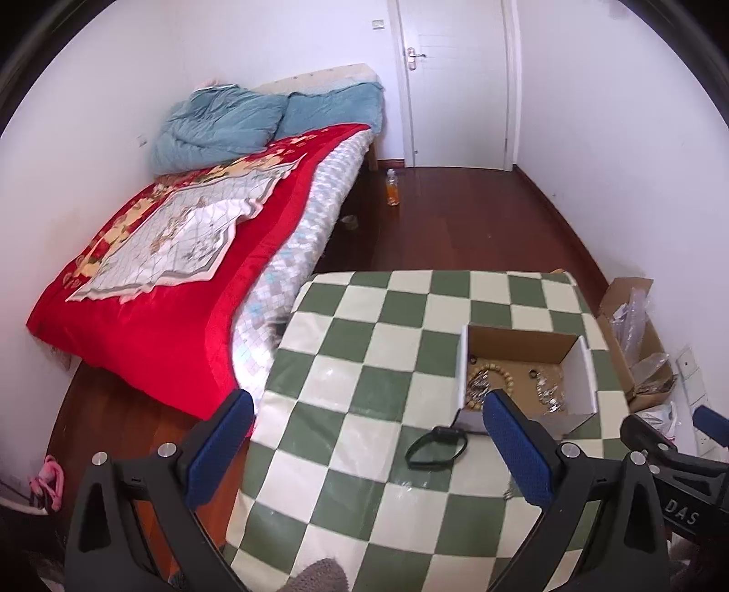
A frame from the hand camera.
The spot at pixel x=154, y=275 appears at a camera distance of 59.8 cm.
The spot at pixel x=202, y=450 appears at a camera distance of 6.6 cm.
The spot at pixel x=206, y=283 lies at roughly 49.5 cm from the camera.
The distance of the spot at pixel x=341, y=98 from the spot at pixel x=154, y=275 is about 173.4 cm.
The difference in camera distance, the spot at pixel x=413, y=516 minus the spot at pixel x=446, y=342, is -16.3 cm.
